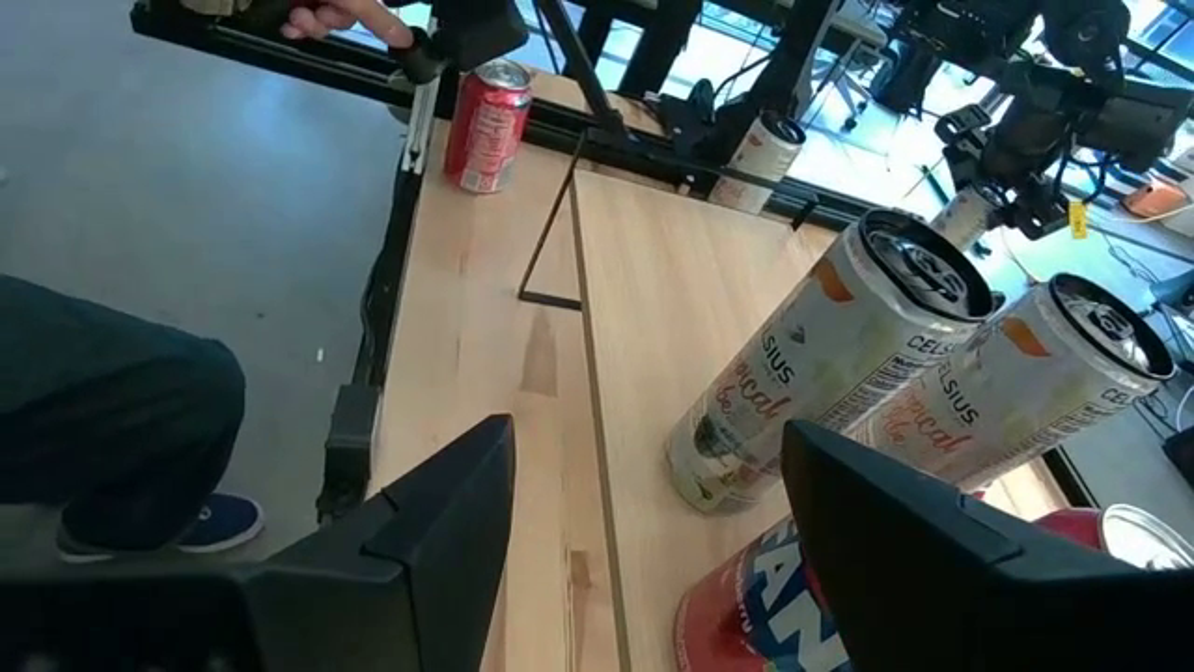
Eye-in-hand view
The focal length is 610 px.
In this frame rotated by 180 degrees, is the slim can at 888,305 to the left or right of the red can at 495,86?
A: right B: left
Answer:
B: left
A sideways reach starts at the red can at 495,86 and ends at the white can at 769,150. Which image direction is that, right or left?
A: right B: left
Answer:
A: right
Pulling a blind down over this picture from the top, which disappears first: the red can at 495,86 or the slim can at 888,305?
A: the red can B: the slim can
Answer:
A: the red can
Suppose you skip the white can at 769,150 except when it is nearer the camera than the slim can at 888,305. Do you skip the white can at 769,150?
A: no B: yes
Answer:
B: yes
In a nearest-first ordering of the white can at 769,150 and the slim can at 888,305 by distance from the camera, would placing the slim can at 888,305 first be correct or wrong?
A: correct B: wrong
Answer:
A: correct
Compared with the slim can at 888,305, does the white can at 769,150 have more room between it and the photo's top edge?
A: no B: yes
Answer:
A: no
